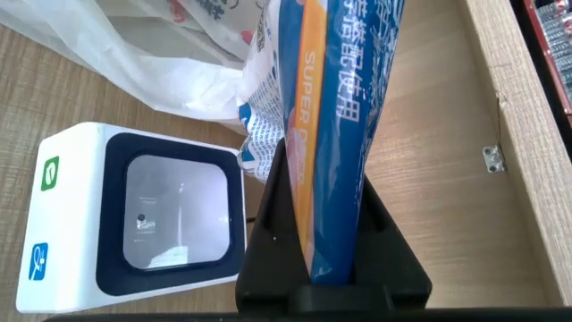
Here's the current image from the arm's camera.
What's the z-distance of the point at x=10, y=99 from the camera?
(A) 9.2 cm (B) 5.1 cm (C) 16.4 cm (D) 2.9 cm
(C)
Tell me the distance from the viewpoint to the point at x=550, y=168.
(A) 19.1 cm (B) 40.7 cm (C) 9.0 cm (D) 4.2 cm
(A)
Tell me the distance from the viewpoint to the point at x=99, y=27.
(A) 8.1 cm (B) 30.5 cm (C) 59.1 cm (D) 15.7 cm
(D)
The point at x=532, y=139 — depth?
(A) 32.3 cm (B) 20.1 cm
(B)
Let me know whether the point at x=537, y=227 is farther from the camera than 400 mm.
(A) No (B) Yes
(A)
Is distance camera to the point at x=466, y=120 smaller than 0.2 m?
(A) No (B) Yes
(A)
